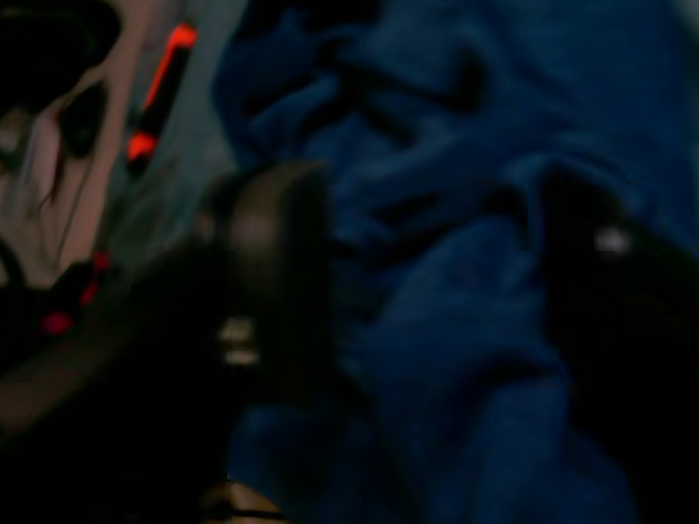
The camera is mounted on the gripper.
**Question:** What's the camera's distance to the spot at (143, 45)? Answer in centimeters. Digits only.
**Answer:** 61.4

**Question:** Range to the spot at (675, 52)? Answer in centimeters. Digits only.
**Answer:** 12.5

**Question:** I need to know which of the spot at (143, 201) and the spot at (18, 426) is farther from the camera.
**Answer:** spot at (143, 201)

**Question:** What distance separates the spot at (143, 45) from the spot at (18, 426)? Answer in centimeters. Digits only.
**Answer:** 63.2

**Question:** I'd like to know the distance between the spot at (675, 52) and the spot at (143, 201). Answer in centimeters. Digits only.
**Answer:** 48.4

